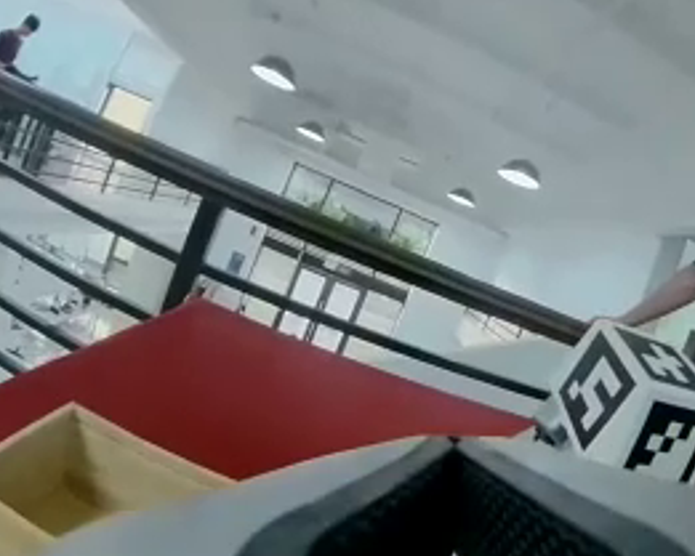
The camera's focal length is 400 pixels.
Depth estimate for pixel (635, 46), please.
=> 2.71 m
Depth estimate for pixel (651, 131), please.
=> 3.70 m
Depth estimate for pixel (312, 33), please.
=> 4.88 m
